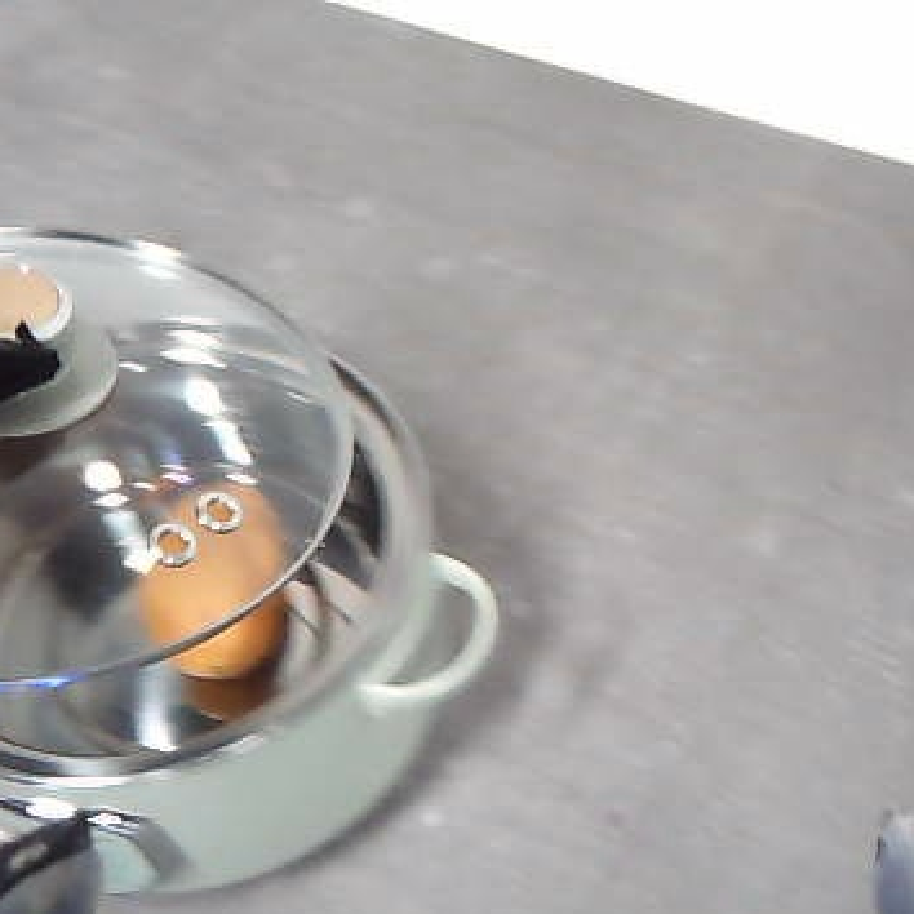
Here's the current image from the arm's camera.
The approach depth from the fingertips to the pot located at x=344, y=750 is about 30 cm.
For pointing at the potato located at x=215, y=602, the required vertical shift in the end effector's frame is down.
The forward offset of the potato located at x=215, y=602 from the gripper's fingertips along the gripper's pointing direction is 36 cm.
